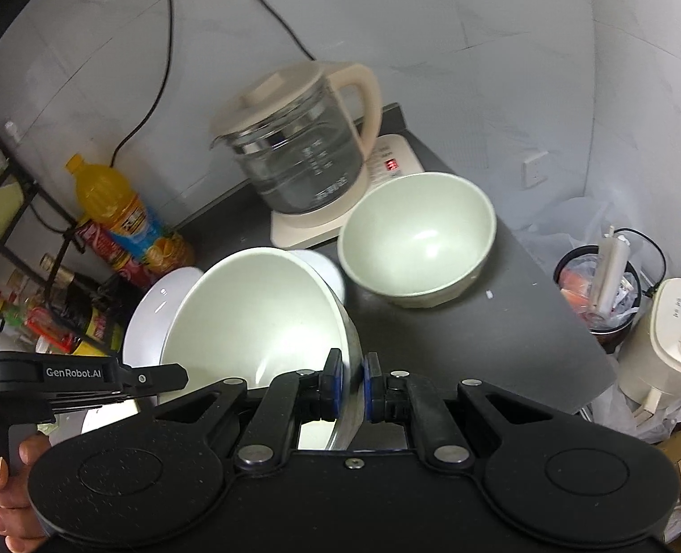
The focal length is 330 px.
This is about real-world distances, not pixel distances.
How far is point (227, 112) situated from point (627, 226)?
102.3 centimetres

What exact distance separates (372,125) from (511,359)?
1.180 feet

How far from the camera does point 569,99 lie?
587 mm

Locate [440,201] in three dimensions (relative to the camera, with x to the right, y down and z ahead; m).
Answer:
(0.110, -0.084, 0.349)

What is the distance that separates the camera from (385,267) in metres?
0.374

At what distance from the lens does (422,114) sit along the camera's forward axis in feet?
1.813

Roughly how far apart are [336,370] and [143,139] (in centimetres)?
52.1

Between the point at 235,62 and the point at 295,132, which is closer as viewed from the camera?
the point at 295,132

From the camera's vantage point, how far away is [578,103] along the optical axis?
0.599 meters

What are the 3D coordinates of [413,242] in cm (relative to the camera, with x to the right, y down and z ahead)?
(8.5, -4.0, 38.1)

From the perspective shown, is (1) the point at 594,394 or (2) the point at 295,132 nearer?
(1) the point at 594,394

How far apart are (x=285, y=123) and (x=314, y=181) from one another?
8.3 centimetres

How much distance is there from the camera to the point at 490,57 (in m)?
0.485

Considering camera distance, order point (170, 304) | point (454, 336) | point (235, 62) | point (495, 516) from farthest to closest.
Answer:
point (170, 304), point (235, 62), point (454, 336), point (495, 516)

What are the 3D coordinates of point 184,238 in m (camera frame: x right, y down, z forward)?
(-0.293, -0.072, 0.574)

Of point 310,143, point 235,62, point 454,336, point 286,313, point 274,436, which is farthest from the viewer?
point 235,62

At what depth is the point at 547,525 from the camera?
32 millimetres

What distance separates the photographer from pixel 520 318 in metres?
0.295

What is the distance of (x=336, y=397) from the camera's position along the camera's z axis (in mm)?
101

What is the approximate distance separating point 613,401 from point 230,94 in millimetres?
914

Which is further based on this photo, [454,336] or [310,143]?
[310,143]

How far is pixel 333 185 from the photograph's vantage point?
39.6 cm

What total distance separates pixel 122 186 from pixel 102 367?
39.9cm
